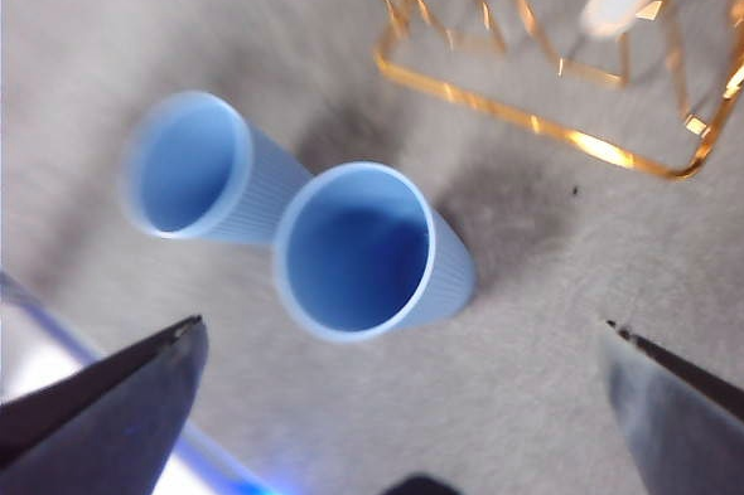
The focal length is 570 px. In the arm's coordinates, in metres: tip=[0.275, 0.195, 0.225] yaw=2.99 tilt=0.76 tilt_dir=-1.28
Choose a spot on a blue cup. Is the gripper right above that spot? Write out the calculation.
Blue cup: pixel (371, 262)
Going straight down, the gripper lands at: (548, 373)
Gap right in the picture ≈ -0.098 m
Gap up in the picture ≈ 0.064 m
Picture right, in the arm's axes = (cos(yaw), sin(yaw)) = (cos(2.99), sin(2.99)) = (-0.989, 0.151)
Picture up, in the arm's axes = (-sin(yaw), cos(yaw)) = (-0.151, -0.989)
Move = gap right × picture right + gap up × picture up = -0.098 × (-0.989, 0.151) + 0.064 × (-0.151, -0.989) = (0.087, -0.078) m
New position = tip + move = (0.275, 0.195) + (0.087, -0.078) = (0.362, 0.117) m
Distance to move = √(0.087² + (-0.078)²) = 0.117 m
Lined up (within 0.02 m)? 0.117 ≥ 0.02, so no
